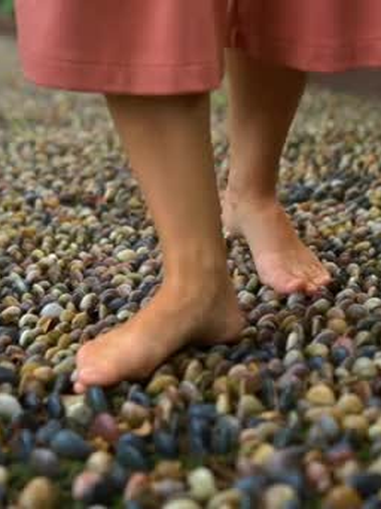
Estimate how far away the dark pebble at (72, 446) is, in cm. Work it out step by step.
Edge pixels: (50, 444), (88, 444)
True size ≈ 4.9 cm
Size in the image = 88 - 50 = 38 px
Focal length ≈ 1040 px
Depth = focal length * true size / size in the image = 1040 * 4.9 / 38 = 134.1 cm
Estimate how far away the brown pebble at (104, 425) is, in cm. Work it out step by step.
Edge pixels: (92, 419), (119, 433)
True size ≈ 4.0 cm
Size in the image = sqrt((119 - 92)^2 + (433 - 419)^2) = 30 px
Depth = focal length * true size / size in the image = 1040 * 4.0 / 30 = 138.7 cm
